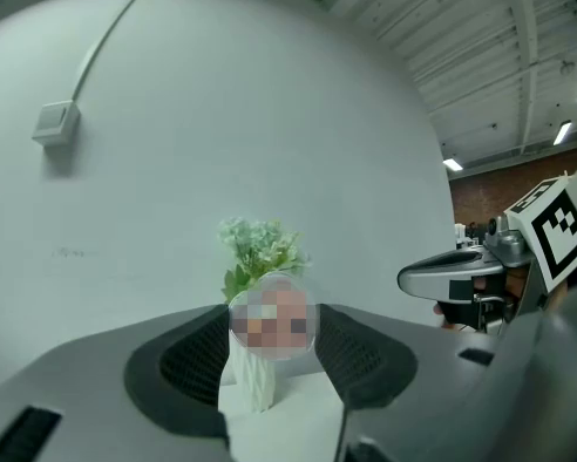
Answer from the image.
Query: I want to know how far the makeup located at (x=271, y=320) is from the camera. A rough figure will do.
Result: 10 centimeters.
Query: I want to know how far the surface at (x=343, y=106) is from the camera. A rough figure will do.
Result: 54 centimeters.
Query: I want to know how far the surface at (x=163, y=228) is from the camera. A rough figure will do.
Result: 29 centimeters.
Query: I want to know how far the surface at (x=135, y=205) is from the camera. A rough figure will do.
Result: 26 centimeters.
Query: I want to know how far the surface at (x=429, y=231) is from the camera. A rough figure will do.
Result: 81 centimeters.
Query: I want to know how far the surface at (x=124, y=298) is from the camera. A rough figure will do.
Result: 24 centimeters.
